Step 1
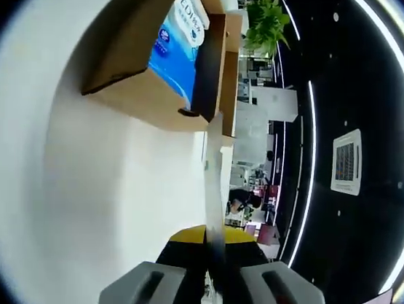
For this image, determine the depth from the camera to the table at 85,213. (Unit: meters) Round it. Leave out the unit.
0.12
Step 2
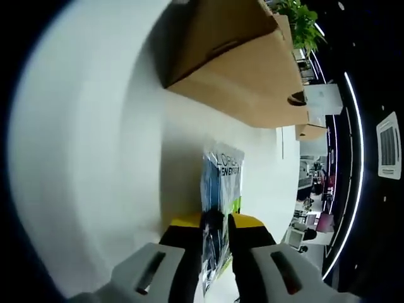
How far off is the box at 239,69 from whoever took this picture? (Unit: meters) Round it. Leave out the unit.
0.07
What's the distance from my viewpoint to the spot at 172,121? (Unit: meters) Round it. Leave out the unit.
0.11
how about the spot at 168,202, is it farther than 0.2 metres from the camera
no
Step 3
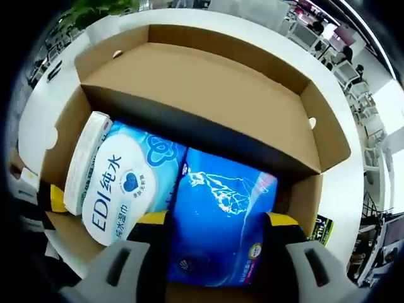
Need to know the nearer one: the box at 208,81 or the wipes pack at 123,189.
wipes pack
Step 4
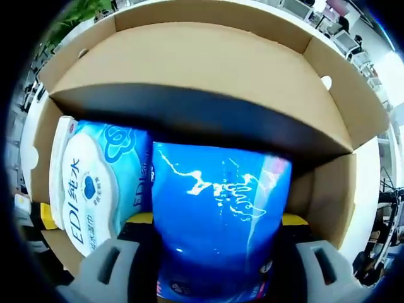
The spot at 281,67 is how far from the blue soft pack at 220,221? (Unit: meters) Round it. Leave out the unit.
0.11
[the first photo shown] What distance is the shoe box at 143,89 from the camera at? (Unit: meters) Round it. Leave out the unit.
0.10
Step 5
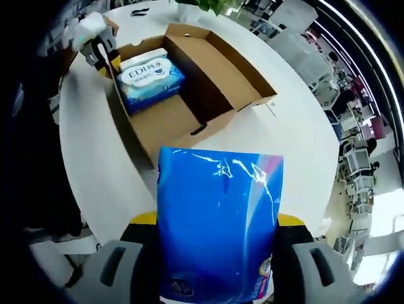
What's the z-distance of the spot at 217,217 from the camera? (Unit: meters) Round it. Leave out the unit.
0.07
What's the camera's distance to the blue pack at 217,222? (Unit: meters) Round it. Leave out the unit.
0.07
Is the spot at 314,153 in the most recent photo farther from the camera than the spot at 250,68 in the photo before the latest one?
yes
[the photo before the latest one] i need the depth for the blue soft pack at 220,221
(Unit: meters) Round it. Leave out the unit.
0.07
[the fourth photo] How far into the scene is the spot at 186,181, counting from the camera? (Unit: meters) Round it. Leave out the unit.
0.08
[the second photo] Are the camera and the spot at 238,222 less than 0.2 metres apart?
yes
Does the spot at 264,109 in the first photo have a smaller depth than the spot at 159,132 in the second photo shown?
no
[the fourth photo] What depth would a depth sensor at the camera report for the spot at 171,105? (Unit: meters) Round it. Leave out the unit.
0.06
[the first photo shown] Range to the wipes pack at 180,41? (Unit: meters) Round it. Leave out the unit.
0.16
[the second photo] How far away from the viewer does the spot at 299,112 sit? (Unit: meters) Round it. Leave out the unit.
0.12
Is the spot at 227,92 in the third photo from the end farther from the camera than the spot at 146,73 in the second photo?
yes
